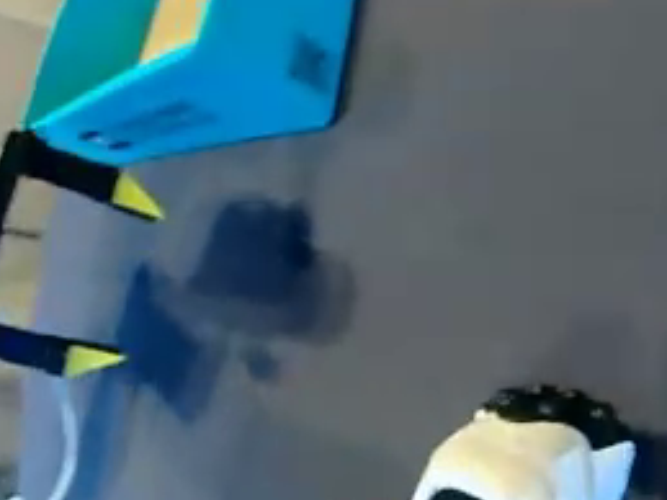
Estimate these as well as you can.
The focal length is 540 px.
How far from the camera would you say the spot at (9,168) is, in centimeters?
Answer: 25.6 centimeters
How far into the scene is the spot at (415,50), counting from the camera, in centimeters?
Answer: 38.8 centimeters
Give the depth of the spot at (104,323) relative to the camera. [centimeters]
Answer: 60.2 centimeters
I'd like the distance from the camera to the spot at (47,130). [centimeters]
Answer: 51.5 centimeters
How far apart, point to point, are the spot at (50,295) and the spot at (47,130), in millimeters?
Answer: 314 millimeters
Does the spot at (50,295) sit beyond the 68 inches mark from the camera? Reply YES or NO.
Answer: NO
